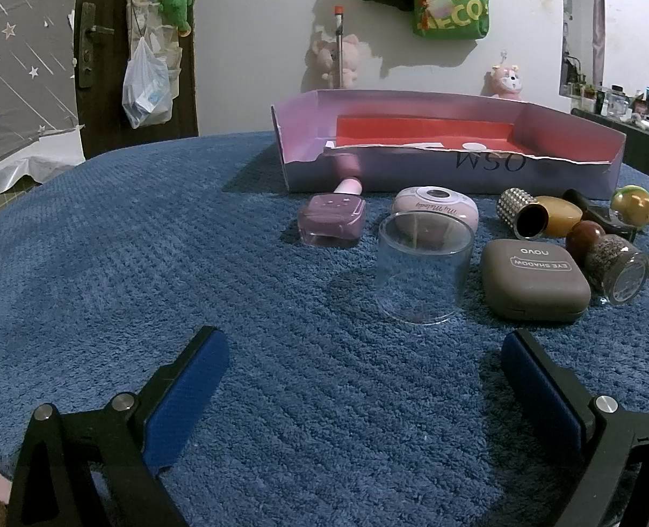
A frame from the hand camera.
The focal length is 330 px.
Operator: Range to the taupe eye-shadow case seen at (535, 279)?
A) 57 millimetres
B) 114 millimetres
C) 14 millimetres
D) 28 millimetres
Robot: B)
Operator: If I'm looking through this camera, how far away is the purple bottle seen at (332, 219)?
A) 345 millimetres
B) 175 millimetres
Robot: B)
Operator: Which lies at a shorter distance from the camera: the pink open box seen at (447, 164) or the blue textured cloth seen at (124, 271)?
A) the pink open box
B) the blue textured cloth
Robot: B)
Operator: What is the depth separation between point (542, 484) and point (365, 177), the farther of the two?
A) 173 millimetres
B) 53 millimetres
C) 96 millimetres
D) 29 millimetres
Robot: A)
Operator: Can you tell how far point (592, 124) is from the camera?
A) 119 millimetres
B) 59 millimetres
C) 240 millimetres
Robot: C)
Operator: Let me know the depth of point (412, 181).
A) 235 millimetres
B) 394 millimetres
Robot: A)
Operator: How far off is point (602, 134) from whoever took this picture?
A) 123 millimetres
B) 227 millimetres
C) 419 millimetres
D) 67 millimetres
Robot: B)
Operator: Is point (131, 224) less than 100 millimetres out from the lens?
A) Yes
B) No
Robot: B)
